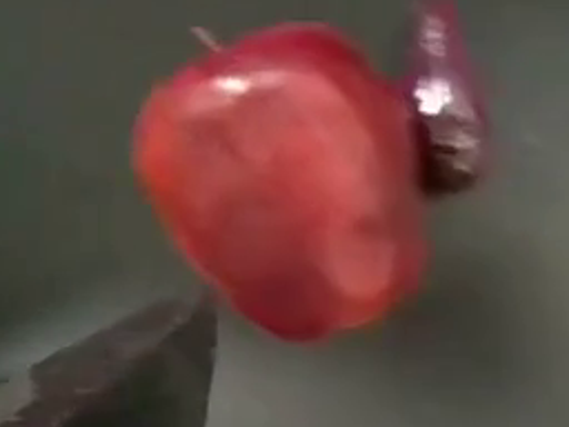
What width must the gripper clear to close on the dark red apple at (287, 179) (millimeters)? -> I'd put it at 62mm.
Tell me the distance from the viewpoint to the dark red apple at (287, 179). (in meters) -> Depth: 0.155m.
